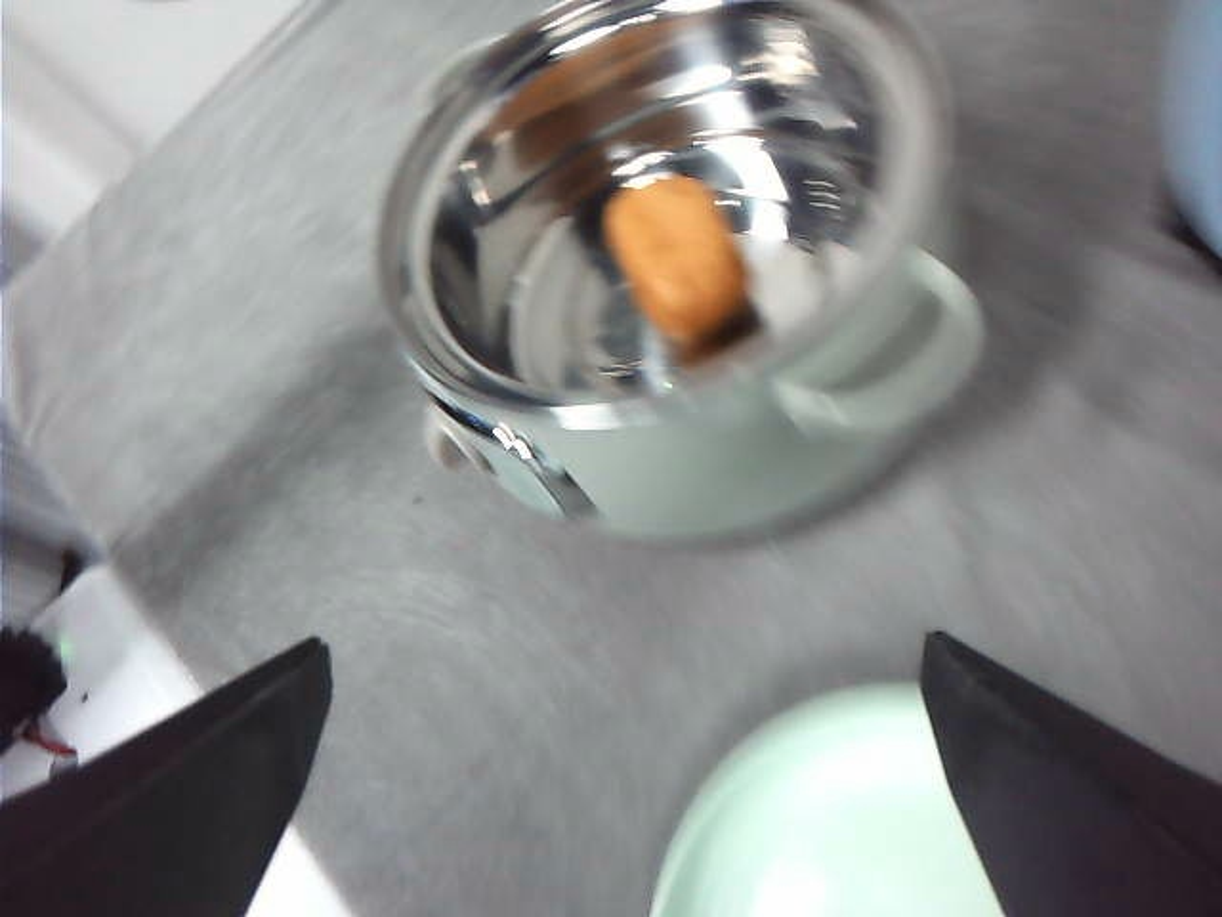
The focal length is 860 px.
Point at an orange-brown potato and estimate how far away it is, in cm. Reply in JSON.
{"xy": [669, 234], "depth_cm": 37.8}
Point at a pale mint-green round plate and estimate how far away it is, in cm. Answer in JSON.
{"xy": [825, 816], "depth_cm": 33.7}
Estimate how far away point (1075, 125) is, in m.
0.453
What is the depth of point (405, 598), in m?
0.457
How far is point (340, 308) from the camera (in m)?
0.576
